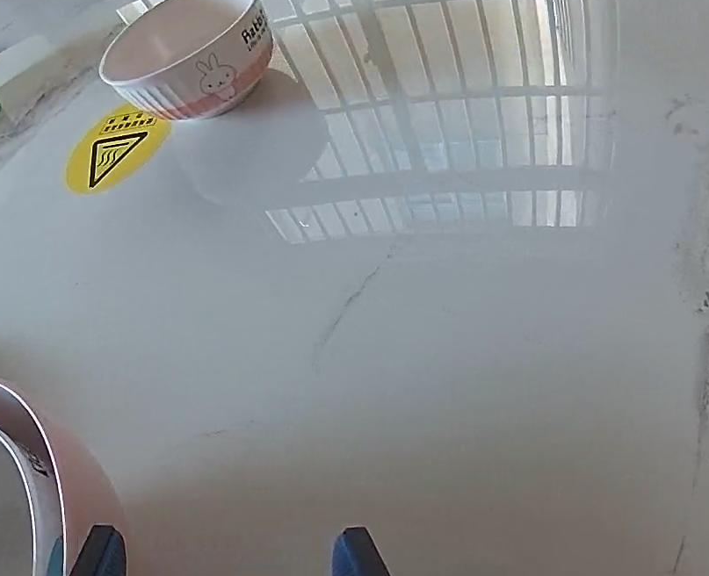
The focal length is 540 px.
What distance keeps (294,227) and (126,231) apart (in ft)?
0.370

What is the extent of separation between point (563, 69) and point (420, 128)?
0.323 feet

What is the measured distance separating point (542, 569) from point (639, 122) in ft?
0.721

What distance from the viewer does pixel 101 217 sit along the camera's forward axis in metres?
0.321

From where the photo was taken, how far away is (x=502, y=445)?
18.7 centimetres

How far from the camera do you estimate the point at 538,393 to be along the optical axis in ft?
0.636

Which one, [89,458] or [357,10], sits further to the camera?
[357,10]

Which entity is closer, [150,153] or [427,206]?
[427,206]

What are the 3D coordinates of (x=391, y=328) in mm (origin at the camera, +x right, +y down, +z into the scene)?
(15, 16, 223)

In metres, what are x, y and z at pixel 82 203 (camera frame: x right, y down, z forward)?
(-0.181, -0.065, 0.336)

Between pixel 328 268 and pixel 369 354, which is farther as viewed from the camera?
pixel 328 268

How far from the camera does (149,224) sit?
0.301 metres

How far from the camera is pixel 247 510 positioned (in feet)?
0.645

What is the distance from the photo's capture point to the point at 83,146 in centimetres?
37.9

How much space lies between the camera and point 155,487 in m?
0.211

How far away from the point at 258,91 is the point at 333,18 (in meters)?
0.090

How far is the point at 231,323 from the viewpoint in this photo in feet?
0.809

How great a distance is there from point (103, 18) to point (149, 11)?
0.272 metres

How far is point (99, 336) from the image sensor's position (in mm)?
266

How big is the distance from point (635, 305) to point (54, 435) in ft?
0.723

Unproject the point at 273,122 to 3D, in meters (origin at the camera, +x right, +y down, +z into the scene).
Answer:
(-0.044, -0.102, 0.317)

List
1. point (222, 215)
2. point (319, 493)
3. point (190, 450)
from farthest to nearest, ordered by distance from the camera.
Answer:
point (222, 215) → point (190, 450) → point (319, 493)

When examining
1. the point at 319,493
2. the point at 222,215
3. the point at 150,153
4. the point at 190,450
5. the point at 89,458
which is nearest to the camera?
the point at 89,458
